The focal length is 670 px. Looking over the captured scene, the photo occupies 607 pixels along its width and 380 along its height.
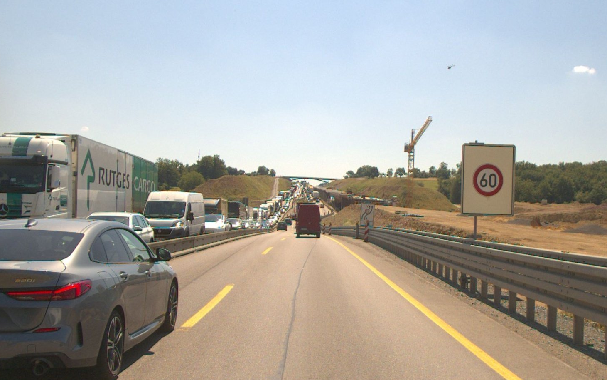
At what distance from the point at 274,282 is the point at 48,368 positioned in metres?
10.7

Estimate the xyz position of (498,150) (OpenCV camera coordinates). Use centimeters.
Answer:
(458, -89, 1571)

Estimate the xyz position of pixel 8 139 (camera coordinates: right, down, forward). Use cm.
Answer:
(-975, -158, 2252)

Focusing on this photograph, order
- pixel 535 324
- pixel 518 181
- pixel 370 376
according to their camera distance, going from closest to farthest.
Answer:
pixel 370 376 → pixel 535 324 → pixel 518 181

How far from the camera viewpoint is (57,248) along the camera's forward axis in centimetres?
528

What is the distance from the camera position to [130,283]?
21.1 feet

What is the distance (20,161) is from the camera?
853 inches

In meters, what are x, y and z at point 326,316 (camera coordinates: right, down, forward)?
(0.35, 1.85, 10.29)

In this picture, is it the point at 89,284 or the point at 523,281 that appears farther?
the point at 523,281

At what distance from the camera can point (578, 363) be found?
724 centimetres

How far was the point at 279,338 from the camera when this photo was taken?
8418 mm

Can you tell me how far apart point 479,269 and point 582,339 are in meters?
5.27

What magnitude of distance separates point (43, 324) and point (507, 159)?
13039 mm

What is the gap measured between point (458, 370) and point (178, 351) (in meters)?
3.09

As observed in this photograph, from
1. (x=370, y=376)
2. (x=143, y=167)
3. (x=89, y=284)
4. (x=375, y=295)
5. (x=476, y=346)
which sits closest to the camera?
(x=89, y=284)

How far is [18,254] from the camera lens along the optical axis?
199 inches

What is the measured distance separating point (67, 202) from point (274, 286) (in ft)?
38.6

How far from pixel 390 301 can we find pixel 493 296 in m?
2.86

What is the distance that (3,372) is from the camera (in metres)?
4.36

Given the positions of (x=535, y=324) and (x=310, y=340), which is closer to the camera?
(x=310, y=340)

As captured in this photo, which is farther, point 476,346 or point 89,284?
point 476,346

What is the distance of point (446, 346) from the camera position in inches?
317

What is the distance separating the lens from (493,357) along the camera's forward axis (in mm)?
7376
